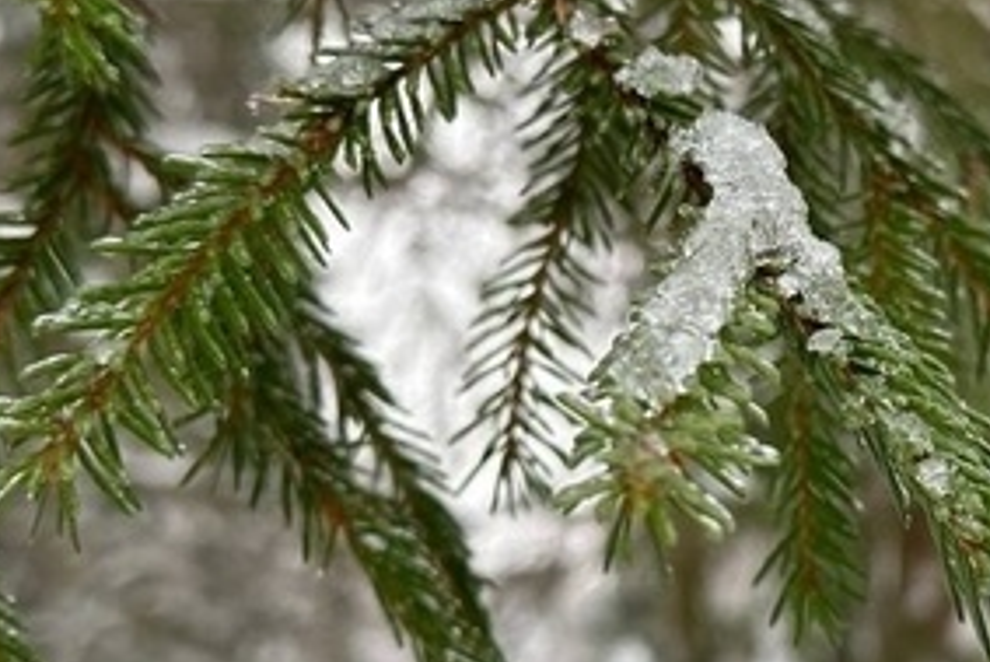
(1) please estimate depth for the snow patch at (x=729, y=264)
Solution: 489 mm
